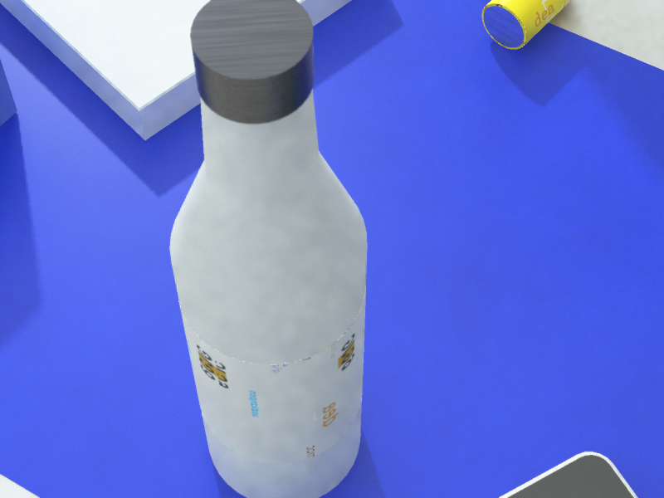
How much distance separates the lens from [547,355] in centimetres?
52.8

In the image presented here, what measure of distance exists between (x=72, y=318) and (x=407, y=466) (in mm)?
152

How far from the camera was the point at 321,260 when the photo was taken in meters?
0.370

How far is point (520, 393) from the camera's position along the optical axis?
0.519 metres

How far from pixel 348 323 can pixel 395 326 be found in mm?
138

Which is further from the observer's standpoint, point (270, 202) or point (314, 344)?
point (314, 344)

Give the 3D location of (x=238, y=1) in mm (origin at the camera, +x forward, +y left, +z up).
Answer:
(321, 23, 61)

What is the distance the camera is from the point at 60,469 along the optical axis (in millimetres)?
502

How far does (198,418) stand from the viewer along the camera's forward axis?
0.513 meters

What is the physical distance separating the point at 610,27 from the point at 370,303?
19.4 centimetres

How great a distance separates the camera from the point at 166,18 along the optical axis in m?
0.599

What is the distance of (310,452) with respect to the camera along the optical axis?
0.457m

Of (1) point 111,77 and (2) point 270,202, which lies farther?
(1) point 111,77

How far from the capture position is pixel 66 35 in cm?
59.3

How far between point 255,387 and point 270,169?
3.83 inches

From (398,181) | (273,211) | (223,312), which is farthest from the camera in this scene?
(398,181)

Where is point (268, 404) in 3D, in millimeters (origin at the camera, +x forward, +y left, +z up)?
(420, 21, -50)

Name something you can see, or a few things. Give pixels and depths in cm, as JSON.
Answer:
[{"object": "bottle", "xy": [270, 261], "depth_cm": 36.3}]
